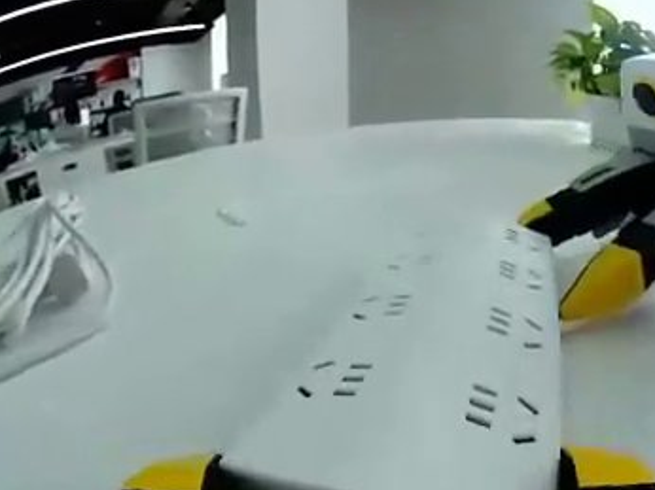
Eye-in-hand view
1. How distant is the point at (118,405) from the point at (415,65)?
Options: 145.7 cm | 68.4 cm | 310.4 cm | 661.3 cm
310.4 cm
2. Tell me if the point at (447,315) is beyond 23 cm from the camera.
Options: Yes | No
No
3. Compute the depth of the point at (415,65) in camera coordinates.
Options: 136.0 cm | 1176.4 cm | 573.1 cm | 279.2 cm
279.2 cm
